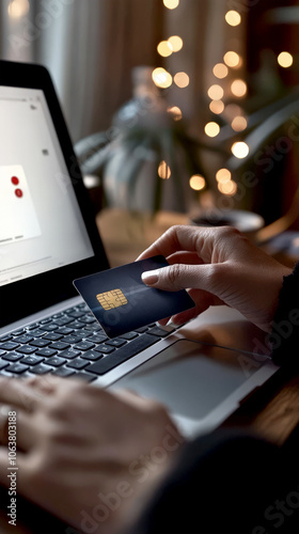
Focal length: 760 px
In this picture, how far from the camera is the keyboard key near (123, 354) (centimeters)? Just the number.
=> 72.0
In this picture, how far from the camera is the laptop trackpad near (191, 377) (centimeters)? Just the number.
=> 67.9
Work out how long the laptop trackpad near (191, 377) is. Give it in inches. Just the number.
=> 5.6
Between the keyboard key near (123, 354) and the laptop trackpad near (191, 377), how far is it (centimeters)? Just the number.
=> 7.6
